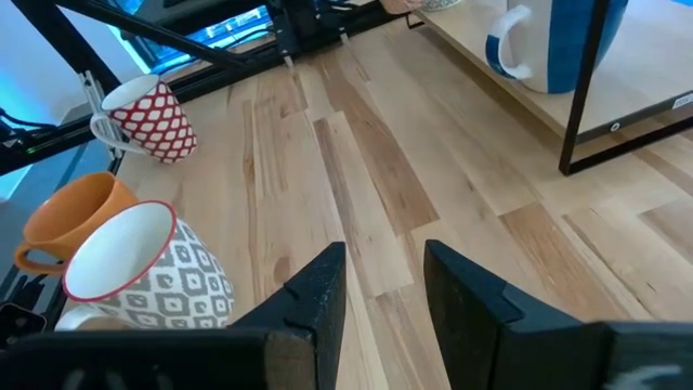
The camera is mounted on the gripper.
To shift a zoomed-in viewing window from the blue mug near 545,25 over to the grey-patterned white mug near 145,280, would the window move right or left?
Left
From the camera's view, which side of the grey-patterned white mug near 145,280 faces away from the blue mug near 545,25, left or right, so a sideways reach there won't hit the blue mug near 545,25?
Left
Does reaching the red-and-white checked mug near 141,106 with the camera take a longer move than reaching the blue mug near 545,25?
Yes
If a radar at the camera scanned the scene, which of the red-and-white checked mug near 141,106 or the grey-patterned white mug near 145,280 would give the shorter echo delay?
The grey-patterned white mug
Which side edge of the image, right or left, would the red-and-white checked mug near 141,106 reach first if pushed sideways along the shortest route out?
Left
